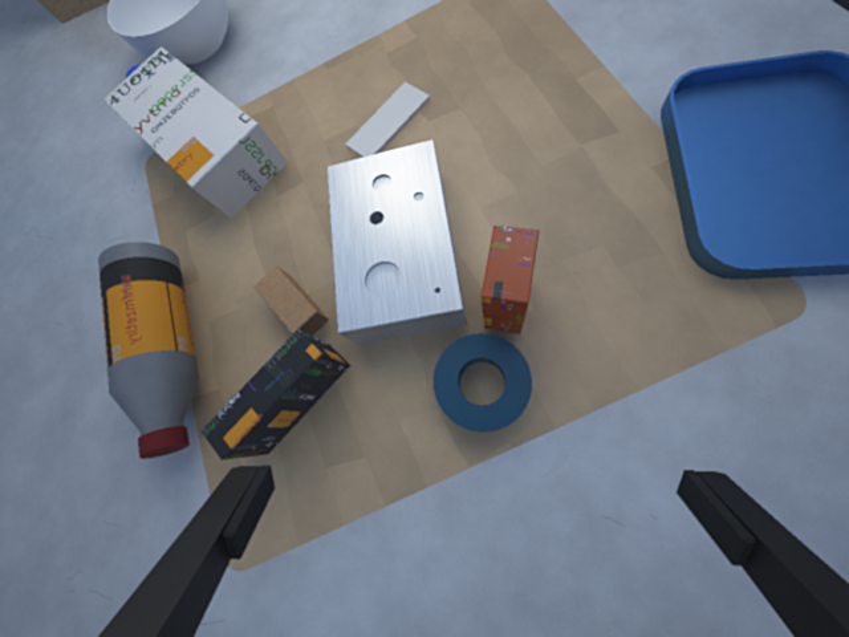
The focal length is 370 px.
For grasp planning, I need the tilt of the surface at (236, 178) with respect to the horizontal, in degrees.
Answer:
90
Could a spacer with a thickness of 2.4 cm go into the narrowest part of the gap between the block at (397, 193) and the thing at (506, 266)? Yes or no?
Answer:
no
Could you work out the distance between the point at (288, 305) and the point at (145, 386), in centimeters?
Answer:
11.2
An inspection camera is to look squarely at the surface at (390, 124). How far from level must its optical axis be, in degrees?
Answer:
89
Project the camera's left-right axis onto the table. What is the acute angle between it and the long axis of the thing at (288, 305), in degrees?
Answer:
47
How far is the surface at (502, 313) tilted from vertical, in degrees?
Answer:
0
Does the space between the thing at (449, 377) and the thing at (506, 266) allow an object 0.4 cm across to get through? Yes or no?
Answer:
yes
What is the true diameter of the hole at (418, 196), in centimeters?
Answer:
0.9
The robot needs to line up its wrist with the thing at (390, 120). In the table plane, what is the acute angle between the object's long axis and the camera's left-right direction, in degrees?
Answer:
48
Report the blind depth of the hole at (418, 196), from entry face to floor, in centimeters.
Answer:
0.3
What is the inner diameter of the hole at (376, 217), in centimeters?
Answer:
1.2
